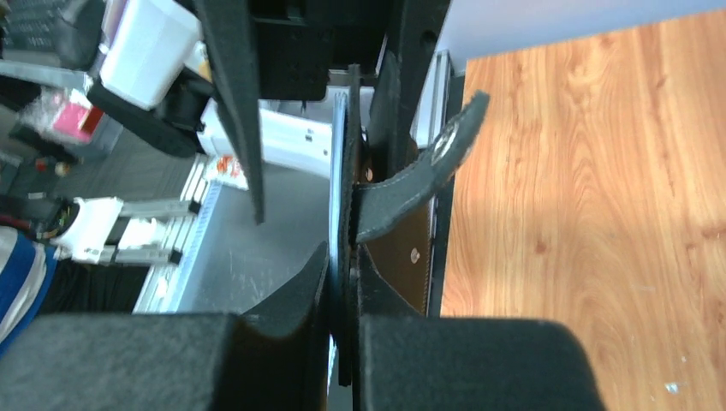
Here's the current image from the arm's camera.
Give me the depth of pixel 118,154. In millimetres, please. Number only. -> 2854
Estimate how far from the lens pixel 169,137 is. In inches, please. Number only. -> 16
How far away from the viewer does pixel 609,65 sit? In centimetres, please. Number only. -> 52
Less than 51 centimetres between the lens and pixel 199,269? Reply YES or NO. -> NO.
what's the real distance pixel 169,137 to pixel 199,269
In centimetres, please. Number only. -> 35
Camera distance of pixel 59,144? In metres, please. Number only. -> 3.08
